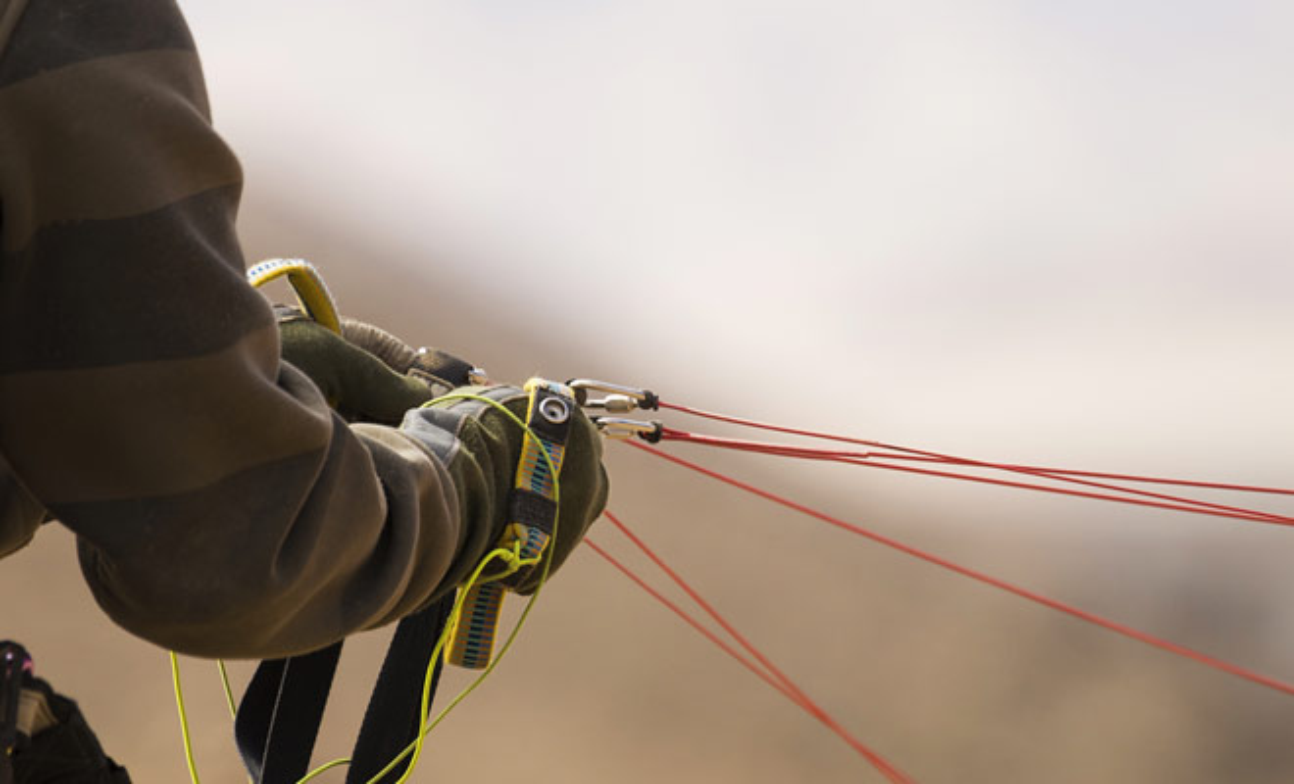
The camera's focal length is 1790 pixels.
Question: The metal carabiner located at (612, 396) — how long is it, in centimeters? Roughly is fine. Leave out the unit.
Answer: 6

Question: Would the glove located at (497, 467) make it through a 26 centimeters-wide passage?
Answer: yep

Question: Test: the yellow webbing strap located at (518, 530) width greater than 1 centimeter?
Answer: yep

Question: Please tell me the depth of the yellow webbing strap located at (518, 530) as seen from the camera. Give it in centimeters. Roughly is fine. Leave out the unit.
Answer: 97

